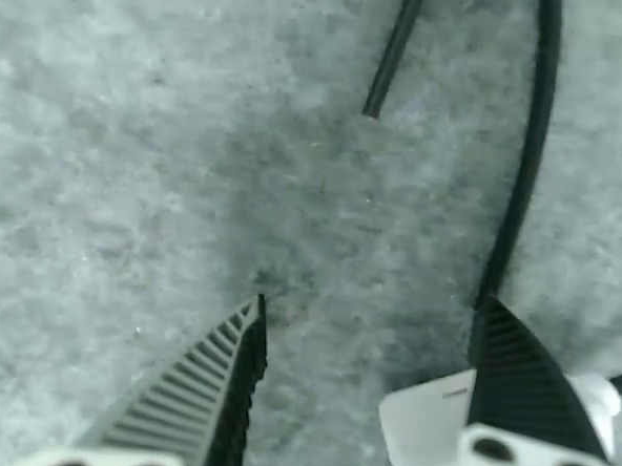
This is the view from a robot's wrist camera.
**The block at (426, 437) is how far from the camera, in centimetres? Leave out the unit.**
12.7

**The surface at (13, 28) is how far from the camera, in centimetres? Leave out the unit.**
10.3

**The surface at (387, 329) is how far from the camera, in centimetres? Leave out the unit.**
13.0

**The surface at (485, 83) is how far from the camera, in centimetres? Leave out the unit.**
11.1

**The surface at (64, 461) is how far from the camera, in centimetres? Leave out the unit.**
7.2

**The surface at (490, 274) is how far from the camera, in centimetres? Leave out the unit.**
12.5

